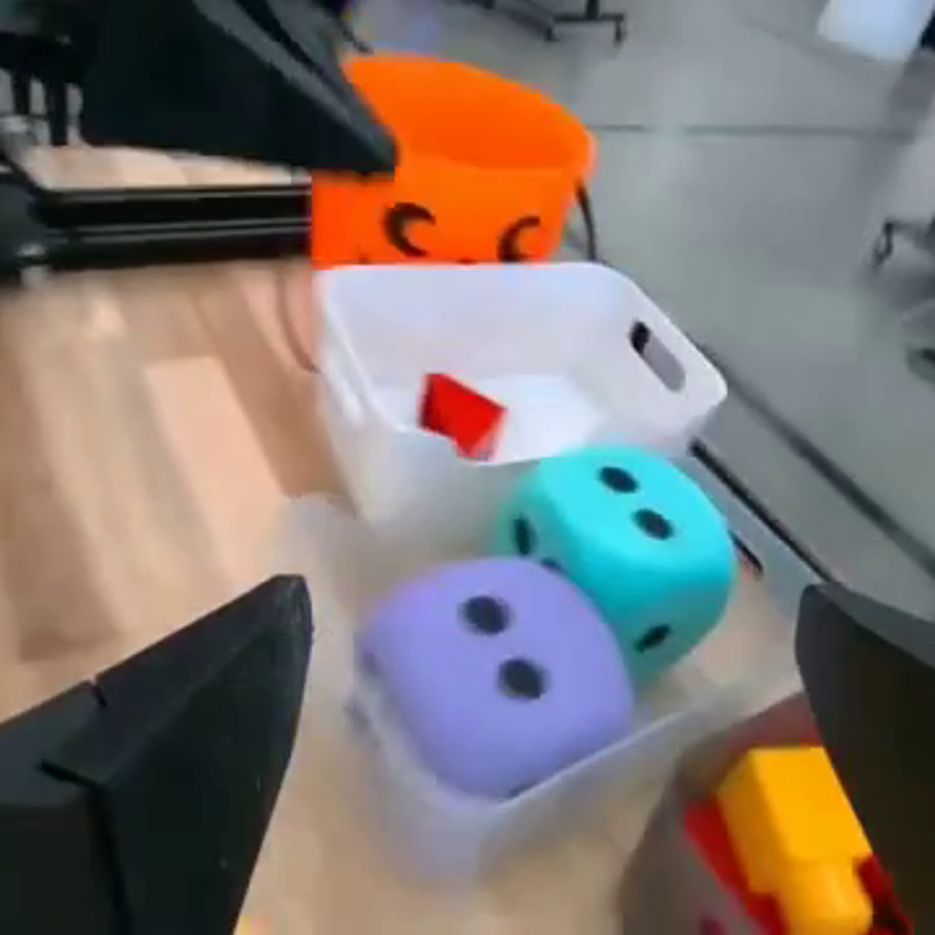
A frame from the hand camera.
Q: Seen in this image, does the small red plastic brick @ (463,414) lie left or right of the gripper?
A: left
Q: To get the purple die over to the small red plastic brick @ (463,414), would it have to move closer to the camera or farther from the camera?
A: farther
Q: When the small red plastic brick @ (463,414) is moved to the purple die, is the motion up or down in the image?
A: down
